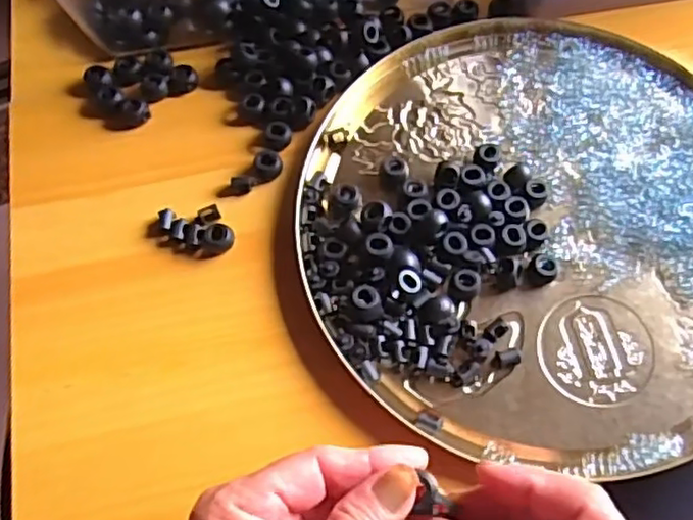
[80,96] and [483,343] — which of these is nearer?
[483,343]

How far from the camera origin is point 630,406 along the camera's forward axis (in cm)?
35.1

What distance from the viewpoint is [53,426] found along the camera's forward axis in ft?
1.20

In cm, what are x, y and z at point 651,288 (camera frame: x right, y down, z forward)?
(17.9, 1.7, 38.0)

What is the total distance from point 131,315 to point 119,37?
19.2cm

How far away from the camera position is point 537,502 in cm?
25.3

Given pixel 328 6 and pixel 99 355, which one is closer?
pixel 99 355

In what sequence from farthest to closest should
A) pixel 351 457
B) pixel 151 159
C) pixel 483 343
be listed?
pixel 151 159, pixel 483 343, pixel 351 457

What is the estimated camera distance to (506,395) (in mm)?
363

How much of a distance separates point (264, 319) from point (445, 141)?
0.16 m

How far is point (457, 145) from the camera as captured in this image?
1.392 feet

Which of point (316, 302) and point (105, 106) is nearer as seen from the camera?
point (316, 302)

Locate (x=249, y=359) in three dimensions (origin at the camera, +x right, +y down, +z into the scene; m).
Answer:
(-0.053, 0.054, 0.378)

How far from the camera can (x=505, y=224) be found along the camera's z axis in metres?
0.39

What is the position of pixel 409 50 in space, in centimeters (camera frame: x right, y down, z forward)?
(4.4, -14.3, 45.3)

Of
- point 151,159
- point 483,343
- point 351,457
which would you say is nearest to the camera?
point 351,457

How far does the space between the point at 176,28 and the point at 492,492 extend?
35.6 centimetres

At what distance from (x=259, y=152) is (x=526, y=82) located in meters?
0.18

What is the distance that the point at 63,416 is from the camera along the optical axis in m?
0.37

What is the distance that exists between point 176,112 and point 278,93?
0.07 metres

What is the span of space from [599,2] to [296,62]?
21.8cm

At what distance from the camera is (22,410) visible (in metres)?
0.37

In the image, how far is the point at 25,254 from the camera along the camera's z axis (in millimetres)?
407
